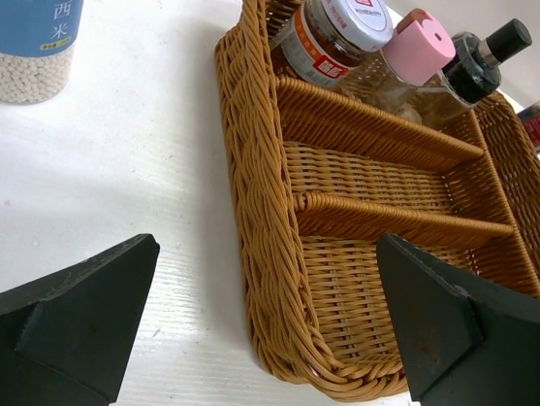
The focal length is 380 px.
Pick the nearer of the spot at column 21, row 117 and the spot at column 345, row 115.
Pretty sure it's the spot at column 21, row 117.
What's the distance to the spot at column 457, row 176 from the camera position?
Estimated at 396 millimeters.
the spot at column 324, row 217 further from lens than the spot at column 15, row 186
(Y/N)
Y
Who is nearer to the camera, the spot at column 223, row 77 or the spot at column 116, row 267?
The spot at column 116, row 267 is in front.
